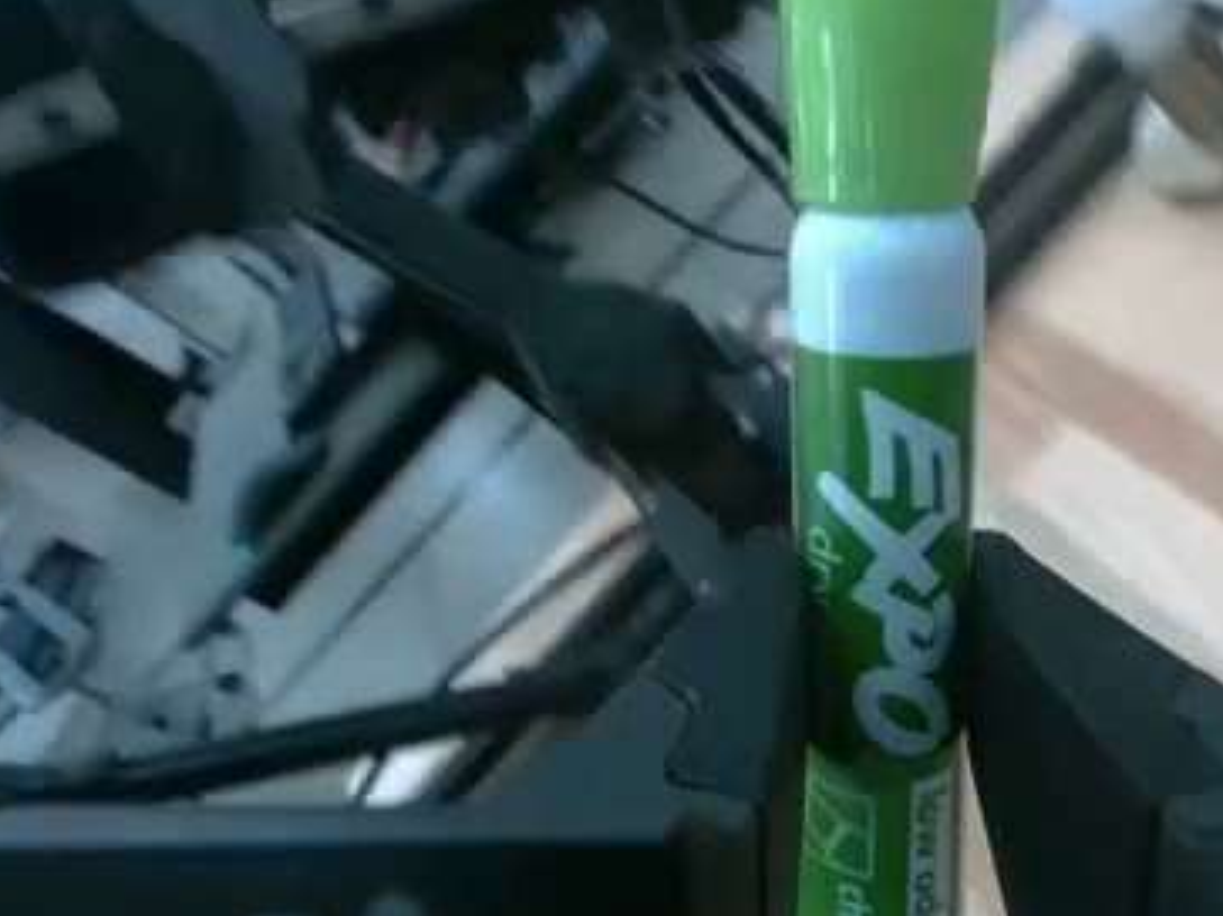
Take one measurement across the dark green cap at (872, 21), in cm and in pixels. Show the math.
Physical size ~ 1.6 cm
Opposite edges: (783, 21), (995, 21)
Size in pixels = 995 - 783 = 212 px
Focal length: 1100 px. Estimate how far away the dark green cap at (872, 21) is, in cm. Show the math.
Distance = focal length * physical size / size in pixels = 1100 * 1.6 / 212 = 8.3 cm
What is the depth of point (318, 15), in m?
0.212
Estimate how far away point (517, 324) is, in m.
0.544
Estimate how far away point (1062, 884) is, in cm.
7.4
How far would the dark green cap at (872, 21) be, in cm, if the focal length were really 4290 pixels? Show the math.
Distance = focal length * physical size / size in pixels = 4290 * 1.6 / 212 = 32.4 cm
